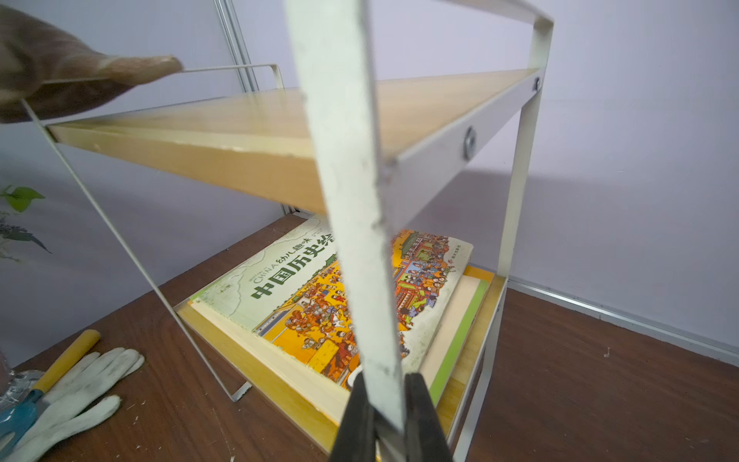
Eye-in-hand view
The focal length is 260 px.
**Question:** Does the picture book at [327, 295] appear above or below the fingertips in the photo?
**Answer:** above

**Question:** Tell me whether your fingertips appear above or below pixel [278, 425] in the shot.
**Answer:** above

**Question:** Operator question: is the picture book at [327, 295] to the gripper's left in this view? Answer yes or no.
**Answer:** yes

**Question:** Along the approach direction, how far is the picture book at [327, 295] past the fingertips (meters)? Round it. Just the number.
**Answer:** 0.14

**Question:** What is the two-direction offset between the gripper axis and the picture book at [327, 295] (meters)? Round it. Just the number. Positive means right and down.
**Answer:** -0.05, 0.08

